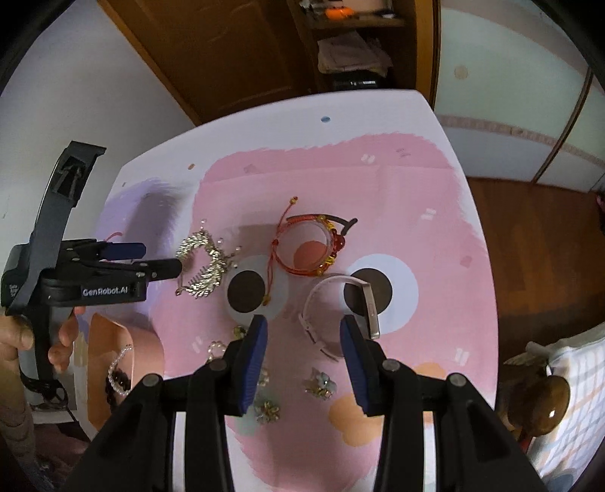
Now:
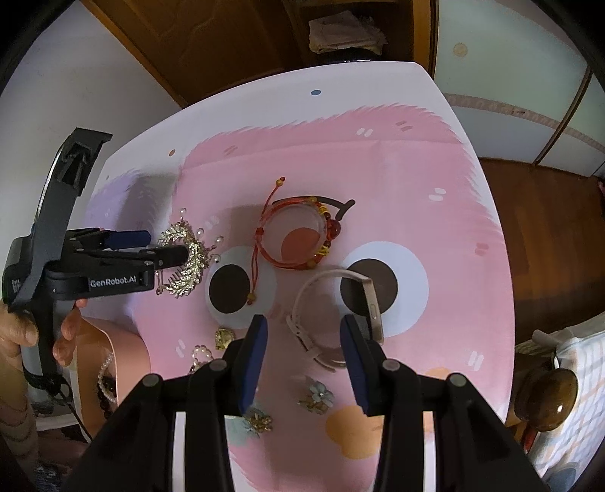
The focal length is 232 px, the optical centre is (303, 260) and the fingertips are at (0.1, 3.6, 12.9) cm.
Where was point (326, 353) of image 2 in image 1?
[330, 346]
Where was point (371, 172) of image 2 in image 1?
[373, 194]
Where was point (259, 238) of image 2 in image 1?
[275, 248]
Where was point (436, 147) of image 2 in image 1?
[430, 172]
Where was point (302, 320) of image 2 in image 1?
[310, 318]
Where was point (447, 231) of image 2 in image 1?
[436, 245]
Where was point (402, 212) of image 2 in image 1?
[398, 229]
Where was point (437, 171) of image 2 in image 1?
[429, 193]
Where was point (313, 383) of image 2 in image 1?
[318, 373]
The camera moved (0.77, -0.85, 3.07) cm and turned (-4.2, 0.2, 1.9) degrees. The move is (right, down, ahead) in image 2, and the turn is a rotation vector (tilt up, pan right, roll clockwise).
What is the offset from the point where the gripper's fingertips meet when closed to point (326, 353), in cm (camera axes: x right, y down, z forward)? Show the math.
Same point in image 1: (330, 346)
Lens distortion: small
Corrected for the turn = (330, 346) rotated by (4.2, -0.2, -1.9) degrees = (331, 326)
Disparity in y = 326 - 353 = -27 px
Pixels from centre = 326 - 260 = 66 px
Depth = (focal length · move down - pixels from centre · move ahead) / disparity = (232 · (-0.85) - 66 · 3.07) / (-27) = (-197.2 - 202.62) / (-27) = -399.82 / (-27) = 14.8 cm
Right of the camera ≈ 1.6 cm
Down from the camera ≈ 6.3 cm
Offset = (right, down, depth) - fingertips = (1.6, 6.3, 14.8) - (0.1, 3.6, 12.9) = (1.5, 2.7, 1.9) cm
Would the fingertips close on that exact spot? no
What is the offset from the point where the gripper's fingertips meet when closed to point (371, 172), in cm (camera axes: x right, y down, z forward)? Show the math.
Same point in image 1: (373, 194)
Lens distortion: small
Corrected for the turn = (373, 194) rotated by (4.2, -0.2, -1.9) degrees = (371, 173)
Disparity in y = 173 - 172 = 1 px, too small to triangulate
Depth ≈ 18.3 cm
Right of the camera ≈ 5.9 cm
Down from the camera ≈ -7.6 cm
Offset = (right, down, depth) - fingertips = (5.9, -7.6, 18.3) - (0.1, 3.6, 12.9) = (5.8, -11.2, 5.4) cm
Would the fingertips close on that exact spot? no
